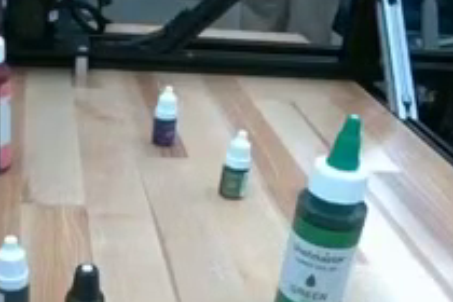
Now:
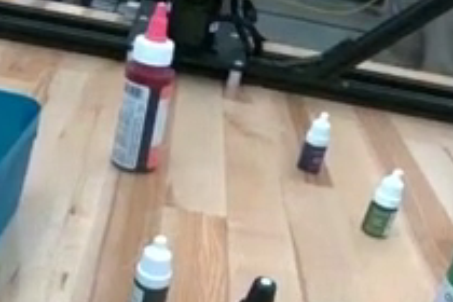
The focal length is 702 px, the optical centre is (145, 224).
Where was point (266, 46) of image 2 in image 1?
[110, 28]
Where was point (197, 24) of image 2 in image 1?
[34, 16]
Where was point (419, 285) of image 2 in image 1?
[278, 239]
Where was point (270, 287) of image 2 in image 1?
[93, 273]
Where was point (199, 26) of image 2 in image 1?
[37, 17]
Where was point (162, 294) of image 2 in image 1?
[24, 294]
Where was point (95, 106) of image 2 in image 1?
out of view
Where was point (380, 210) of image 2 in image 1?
[232, 172]
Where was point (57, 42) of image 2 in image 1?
out of view
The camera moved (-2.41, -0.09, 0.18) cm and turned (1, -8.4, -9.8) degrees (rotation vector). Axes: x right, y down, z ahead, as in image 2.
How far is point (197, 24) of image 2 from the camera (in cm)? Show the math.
Match in image 1: (34, 16)
Lens distortion: small
Without the rotation = (34, 16) rotated by (-1, 8.4, 9.8) degrees = (173, 24)
Disparity in x = 173 - 197 = -24 px
Pixels from centre = 173 - 145 = 28 px
Depth = (focal length * move right - pixels from centre * move ahead) / disparity = (702 * (-2.41) - 28 * 0.18) / (-24) = (-1691.82 - 5.04) / (-24) = -1696.86 / (-24) = 70.7 cm
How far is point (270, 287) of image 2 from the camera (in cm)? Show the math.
Match in image 1: (93, 273)
Lens distortion: small
Without the rotation = (93, 273) rotated by (-1, 8.4, 9.8) degrees = (187, 284)
Disparity in x = 187 - 270 = -83 px
Pixels from centre = 187 - 145 = 42 px
Depth = (focal length * move right - pixels from centre * move ahead) / disparity = (702 * (-2.41) - 42 * 0.18) / (-83) = (-1691.82 - 7.56) / (-83) = -1699.38 / (-83) = 20.5 cm
